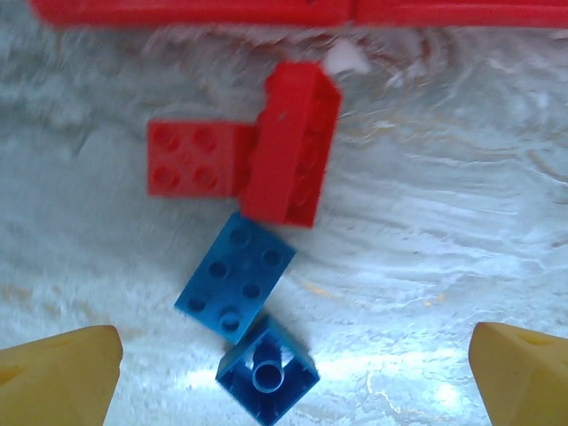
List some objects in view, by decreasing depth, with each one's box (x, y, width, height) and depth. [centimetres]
- blue toy brick: [216, 316, 104, 110], 14.9 cm
- blue toy brick: [175, 213, 121, 130], 14.7 cm
- red toy brick: [147, 121, 110, 76], 14.3 cm
- red toy brick: [240, 62, 102, 165], 13.4 cm

